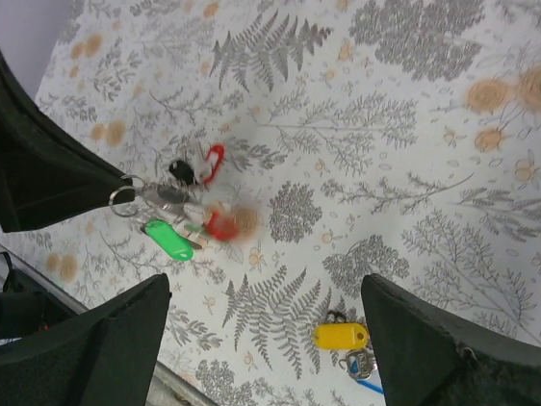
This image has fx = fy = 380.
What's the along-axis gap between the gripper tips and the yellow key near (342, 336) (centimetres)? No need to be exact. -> 6 centimetres along the approach axis.
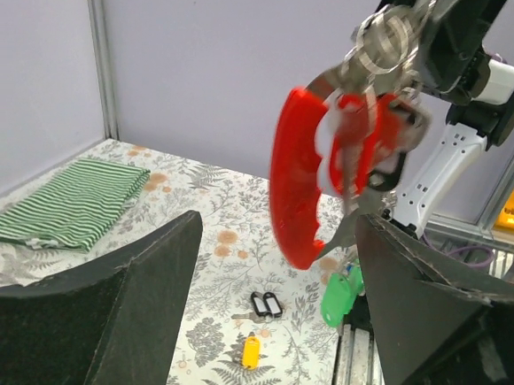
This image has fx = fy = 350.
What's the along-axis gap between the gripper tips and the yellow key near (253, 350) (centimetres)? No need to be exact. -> 4 centimetres along the approach axis.
